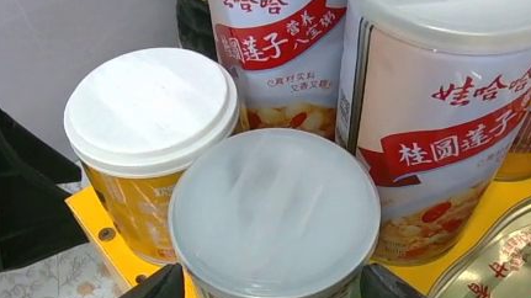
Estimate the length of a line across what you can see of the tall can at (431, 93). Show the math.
Real size ≈ 6.1 cm
Edge pixels: (340, 86), (530, 101)
Size in the image = sqrt((530 - 340)^2 + (101 - 86)^2) = 191 px
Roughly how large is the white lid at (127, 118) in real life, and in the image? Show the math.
Real size ≈ 6.4 cm
Edge pixels: (67, 133), (236, 91)
Size in the image = sqrt((236 - 67)^2 + (133 - 91)^2) = 174 px
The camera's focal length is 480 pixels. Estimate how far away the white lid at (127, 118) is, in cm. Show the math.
Distance from the camera = focal length * real size / size in the image = 480 * 6.4 / 174 = 17.7 cm
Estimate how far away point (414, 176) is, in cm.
16.9
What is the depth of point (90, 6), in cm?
66.0
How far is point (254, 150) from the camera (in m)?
0.165
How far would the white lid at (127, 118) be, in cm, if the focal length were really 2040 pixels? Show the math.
Distance from the camera = focal length * real size / size in the image = 2040 * 6.4 / 174 = 75.0 cm
